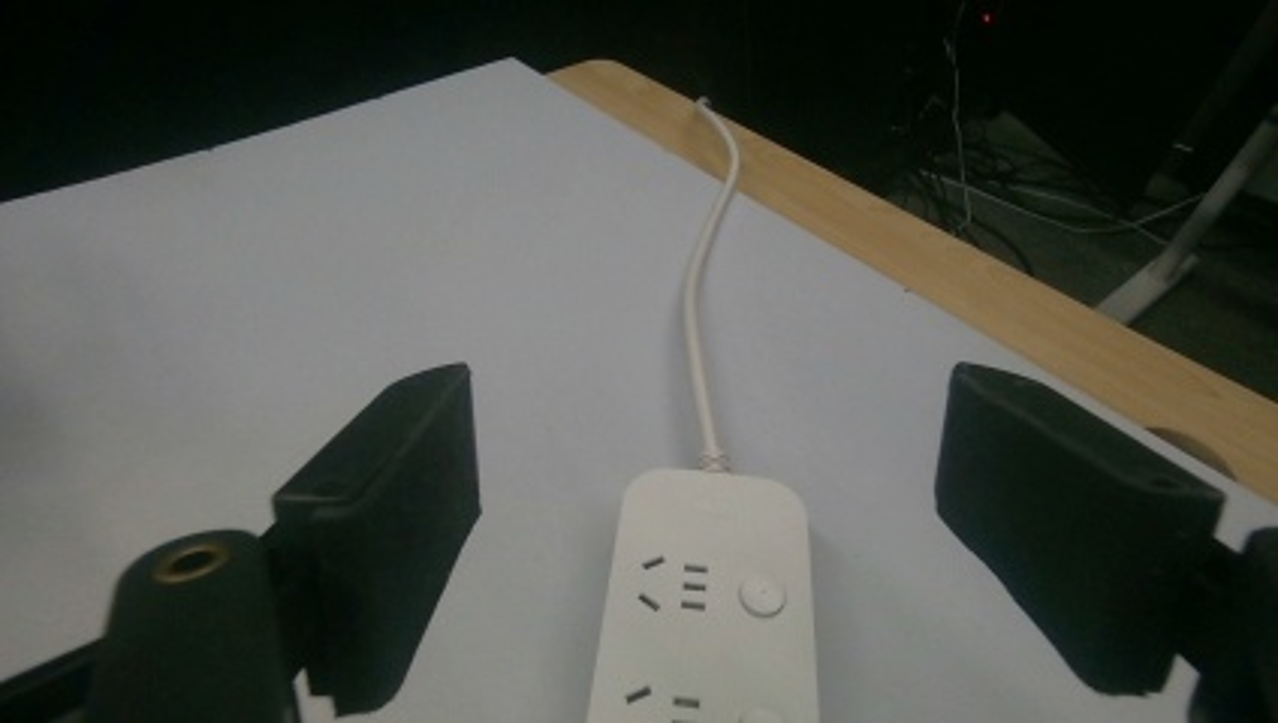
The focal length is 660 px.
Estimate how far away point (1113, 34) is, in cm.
135.3
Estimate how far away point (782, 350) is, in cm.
32.6
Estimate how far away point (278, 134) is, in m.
0.460
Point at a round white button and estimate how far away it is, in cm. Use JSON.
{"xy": [761, 591], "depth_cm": 20.8}
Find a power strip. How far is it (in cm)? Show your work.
Location: (706, 643)
Edges: (607, 596), (809, 596)
Size in the image = 809 - 607 = 202 px
Actual size ≈ 6.4 cm
Depth = focal length × actual size / size in the image = 660 × 6.4 / 202 = 20.9 cm
